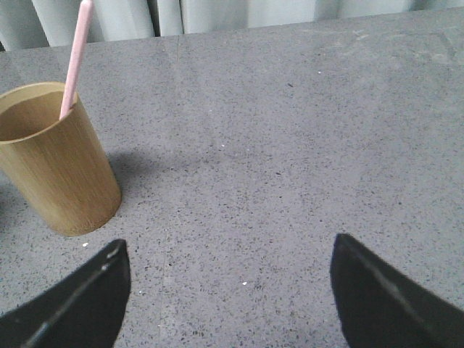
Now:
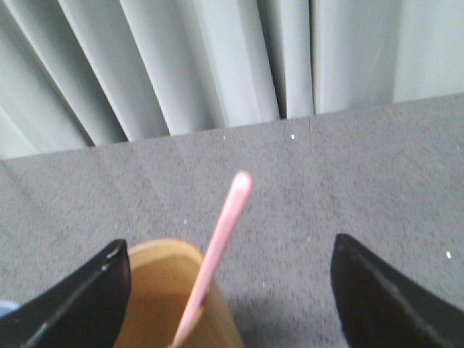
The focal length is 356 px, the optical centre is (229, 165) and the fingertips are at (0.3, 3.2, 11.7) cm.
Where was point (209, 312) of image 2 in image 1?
[76, 113]
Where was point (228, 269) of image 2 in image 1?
[103, 137]
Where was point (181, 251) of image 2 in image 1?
[56, 89]
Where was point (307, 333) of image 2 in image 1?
[159, 167]
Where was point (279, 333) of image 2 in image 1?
[140, 169]
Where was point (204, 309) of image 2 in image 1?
[73, 110]
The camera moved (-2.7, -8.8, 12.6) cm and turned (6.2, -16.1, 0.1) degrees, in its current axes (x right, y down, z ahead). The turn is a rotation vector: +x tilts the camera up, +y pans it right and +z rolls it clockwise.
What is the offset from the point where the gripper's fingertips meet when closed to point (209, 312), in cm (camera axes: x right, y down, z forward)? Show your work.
Match in image 1: (76, 113)
Lens distortion: small
Corrected for the turn = (76, 113) rotated by (-6.2, 16.1, -0.1) degrees = (185, 155)
Shift in y = 155 - 312 = -157 px
Pixels from centre = 155 - 165 = -10 px
Depth = (focal length · move down - pixels from centre · move ahead) / shift = (356 · (-8.8) - (-10) · 12.6) / (-157) = (-3132.8 - (-126)) / (-157) = -3006.8 / (-157) = 19.2 cm
Right of the camera = (x - centre x) · depth / focal length = (209 - 229) · 19.2 / 356 = -1.1 cm
Down from the camera = (y - centre y) · depth / focal length = (312 - 165) · 19.2 / 356 = 7.9 cm
Offset = (right, down, depth) - fingertips = (-1.1, 7.9, 19.2) - (0.3, 3.2, 11.7) = (-1.4, 4.7, 7.5) cm
Between the fingers? no
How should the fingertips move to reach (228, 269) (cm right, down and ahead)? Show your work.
Match in image 1: (103, 137)
Lens distortion: small
Corrected for the turn = (103, 137) rotated by (-6.2, 16.1, -0.1) degrees = (208, 176)
Shift in y = 176 - 269 = -93 px
Pixels from centre = 176 - 165 = 11 px
Depth = (focal length · move down - pixels from centre · move ahead) / shift = (356 · (-8.8) - 11 · 12.6) / (-93) = (-3132.8 - 138.6) / (-93) = -3271.4 / (-93) = 35.2 cm
Right of the camera = (x - centre x) · depth / focal length = (228 - 229) · 35.2 / 356 = -0.1 cm
Down from the camera = (y - centre y) · depth / focal length = (269 - 165) · 35.2 / 356 = 10.3 cm
Offset = (right, down, depth) - fingertips = (-0.1, 10.3, 35.2) - (0.3, 3.2, 11.7) = (-0.4, 7.1, 23.5) cm
Between the fingers? no
